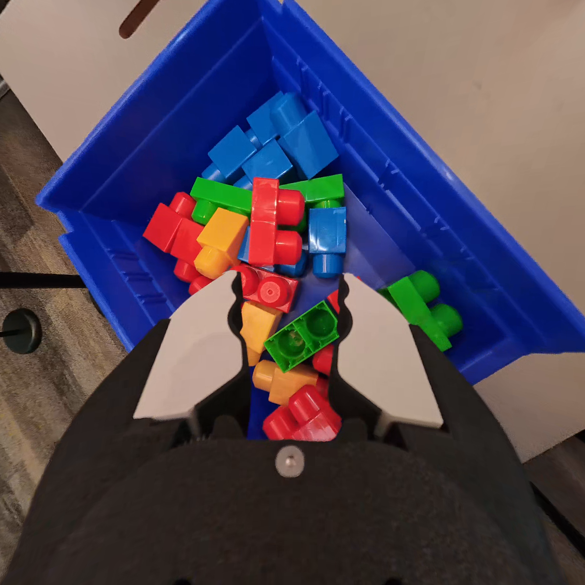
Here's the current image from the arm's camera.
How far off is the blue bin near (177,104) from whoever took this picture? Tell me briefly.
Looks like 181 mm.
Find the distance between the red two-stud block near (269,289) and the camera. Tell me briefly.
206 mm from the camera.
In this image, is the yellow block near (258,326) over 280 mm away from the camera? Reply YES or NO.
NO.
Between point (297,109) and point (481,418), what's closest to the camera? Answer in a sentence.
Point (481,418) is closest.
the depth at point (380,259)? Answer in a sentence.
It's 225 mm away.
